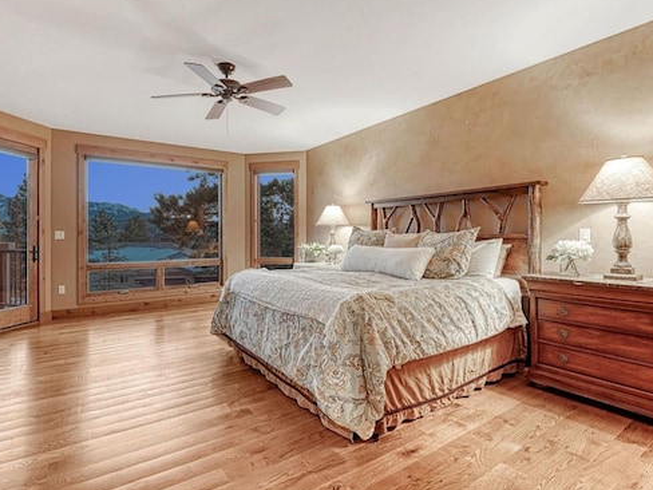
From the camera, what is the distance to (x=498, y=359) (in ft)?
9.83

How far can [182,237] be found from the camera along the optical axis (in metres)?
6.08

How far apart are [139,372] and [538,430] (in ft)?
9.55

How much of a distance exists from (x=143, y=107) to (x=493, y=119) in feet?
12.4

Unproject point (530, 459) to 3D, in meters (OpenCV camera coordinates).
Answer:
(1.03, 1.09, 1.99)

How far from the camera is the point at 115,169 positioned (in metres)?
5.42

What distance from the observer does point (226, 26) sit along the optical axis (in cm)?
248

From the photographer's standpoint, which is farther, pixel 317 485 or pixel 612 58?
pixel 612 58

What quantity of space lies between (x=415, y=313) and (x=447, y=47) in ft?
6.94

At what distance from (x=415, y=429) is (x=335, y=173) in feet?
13.4

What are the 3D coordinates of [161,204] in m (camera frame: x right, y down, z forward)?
(-2.77, -0.69, 5.90)

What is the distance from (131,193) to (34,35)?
3.36 metres

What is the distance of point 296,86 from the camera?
3.59 m

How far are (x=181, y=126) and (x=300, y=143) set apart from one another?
186 cm

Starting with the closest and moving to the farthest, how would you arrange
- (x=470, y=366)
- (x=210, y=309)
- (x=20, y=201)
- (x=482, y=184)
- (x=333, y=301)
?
(x=333, y=301) → (x=470, y=366) → (x=482, y=184) → (x=20, y=201) → (x=210, y=309)

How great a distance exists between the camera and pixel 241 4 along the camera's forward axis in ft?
7.40

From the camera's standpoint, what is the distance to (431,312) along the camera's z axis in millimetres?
2426

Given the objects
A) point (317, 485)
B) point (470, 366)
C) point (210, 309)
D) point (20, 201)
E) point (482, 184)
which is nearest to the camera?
point (317, 485)

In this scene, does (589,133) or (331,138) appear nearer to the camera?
(589,133)

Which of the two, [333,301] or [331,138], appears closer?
[333,301]

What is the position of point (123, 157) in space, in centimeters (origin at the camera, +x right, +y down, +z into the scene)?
(-308, -134, 529)

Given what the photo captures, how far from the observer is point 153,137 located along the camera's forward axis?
5.25m

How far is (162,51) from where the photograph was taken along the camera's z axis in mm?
2800
